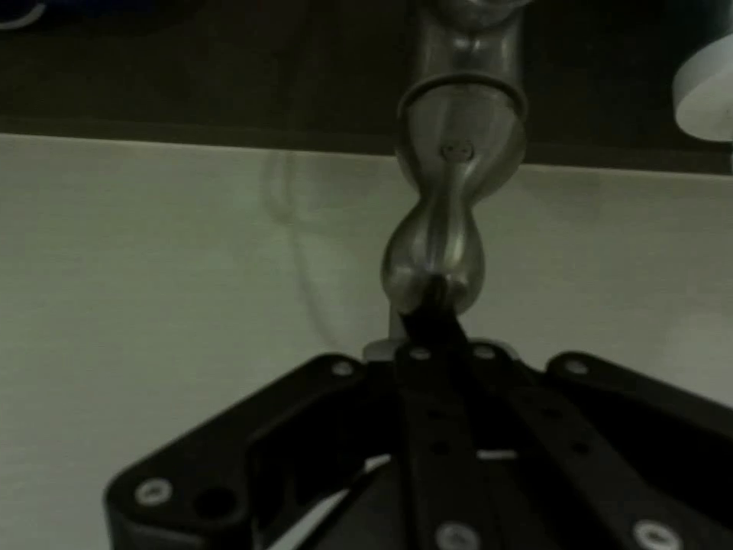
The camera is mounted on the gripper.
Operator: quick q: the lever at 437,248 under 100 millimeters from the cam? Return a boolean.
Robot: false
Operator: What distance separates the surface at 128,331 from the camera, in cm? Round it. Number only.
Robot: 36
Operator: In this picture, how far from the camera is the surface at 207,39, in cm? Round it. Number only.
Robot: 34
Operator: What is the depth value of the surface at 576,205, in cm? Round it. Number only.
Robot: 33
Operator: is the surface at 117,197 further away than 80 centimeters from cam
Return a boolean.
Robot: false
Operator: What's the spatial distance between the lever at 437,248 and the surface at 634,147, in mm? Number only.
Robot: 204
